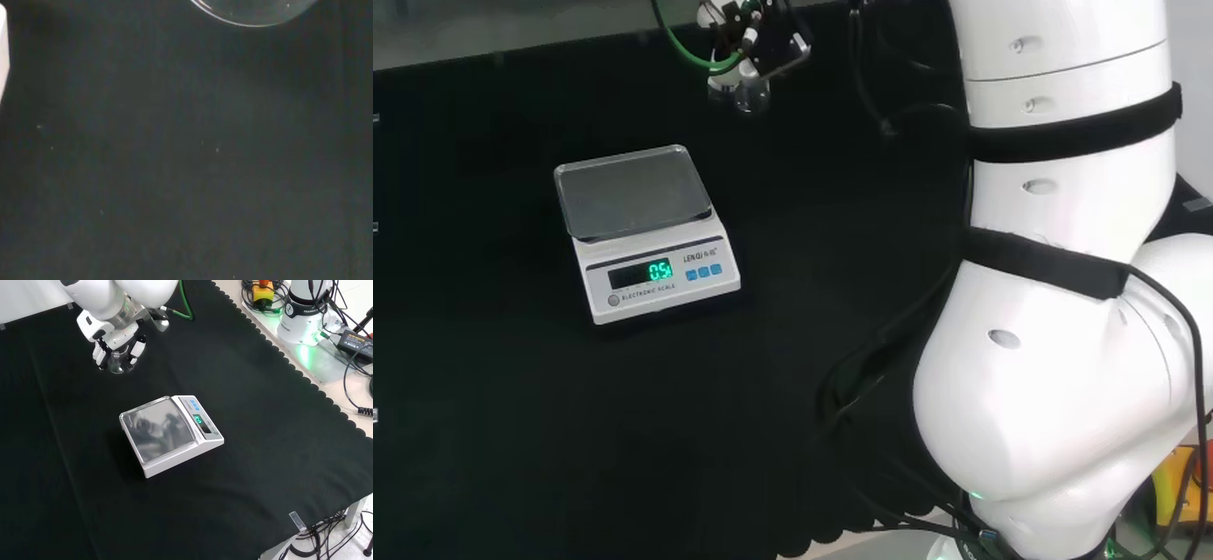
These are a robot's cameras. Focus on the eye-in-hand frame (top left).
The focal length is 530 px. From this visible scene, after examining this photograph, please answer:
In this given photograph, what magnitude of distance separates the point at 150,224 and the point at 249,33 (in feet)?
0.53

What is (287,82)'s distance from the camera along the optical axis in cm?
36.9

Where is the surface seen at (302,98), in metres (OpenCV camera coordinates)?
(0.079, -0.028, 0.366)

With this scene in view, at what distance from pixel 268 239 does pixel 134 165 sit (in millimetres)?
90

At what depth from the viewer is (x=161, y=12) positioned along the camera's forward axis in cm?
36.2

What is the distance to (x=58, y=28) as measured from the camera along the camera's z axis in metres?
0.33

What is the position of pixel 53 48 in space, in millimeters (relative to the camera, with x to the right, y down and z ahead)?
(-80, -55, 324)

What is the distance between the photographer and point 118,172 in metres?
0.30

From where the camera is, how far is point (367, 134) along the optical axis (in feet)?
1.21

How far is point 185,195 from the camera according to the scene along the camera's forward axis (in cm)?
30.8

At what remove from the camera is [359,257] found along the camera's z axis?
325 millimetres

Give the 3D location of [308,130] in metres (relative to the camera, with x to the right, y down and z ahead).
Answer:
(0.080, -0.007, 0.356)

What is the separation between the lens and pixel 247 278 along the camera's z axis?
0.973 ft

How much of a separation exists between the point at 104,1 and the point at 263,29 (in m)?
0.11

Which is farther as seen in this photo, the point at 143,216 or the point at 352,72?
the point at 352,72

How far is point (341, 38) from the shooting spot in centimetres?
40.3

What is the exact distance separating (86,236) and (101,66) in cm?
10.8

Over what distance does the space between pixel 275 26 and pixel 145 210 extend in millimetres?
175
